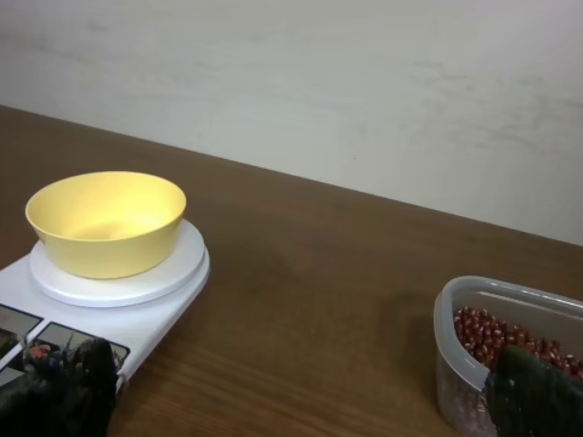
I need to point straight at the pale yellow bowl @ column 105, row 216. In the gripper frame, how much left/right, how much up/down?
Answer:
left: 0.192 meters, down: 0.081 meters
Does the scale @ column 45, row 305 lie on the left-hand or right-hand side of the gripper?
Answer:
left
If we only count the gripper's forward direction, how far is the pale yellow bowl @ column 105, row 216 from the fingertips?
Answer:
around 0.263 meters
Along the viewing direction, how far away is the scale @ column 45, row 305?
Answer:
around 0.297 meters
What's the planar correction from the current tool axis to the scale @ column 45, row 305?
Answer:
left: 0.200 meters, down: 0.113 meters
